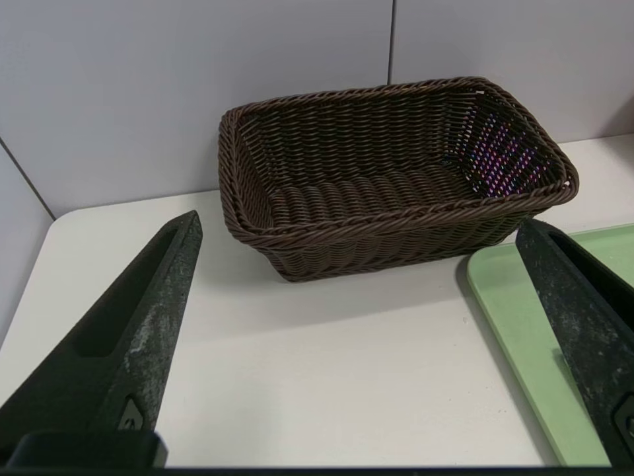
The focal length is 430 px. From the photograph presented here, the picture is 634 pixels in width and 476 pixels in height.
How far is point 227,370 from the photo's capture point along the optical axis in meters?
0.353

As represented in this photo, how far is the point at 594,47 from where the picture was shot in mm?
461

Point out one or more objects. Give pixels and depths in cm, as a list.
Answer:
- brown basket (391, 244): 37.1 cm

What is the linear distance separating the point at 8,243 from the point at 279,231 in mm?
295

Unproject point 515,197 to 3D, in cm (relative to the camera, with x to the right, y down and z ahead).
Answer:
(16.0, -3.3, 33.9)

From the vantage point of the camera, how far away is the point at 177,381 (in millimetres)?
349

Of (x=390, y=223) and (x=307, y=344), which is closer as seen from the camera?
(x=390, y=223)

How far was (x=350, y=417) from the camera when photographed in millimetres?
319

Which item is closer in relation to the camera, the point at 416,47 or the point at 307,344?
the point at 307,344

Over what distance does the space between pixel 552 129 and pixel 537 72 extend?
9.3 cm

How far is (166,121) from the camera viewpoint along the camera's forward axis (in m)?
0.448

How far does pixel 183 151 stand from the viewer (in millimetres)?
477

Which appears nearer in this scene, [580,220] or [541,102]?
[580,220]

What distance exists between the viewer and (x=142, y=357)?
0.080m

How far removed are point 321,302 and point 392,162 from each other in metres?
0.201

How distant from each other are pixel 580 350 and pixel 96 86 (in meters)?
0.451

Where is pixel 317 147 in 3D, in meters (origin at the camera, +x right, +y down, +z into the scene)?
(0.001, -0.101, 0.477)

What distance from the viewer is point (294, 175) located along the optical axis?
49.3 centimetres
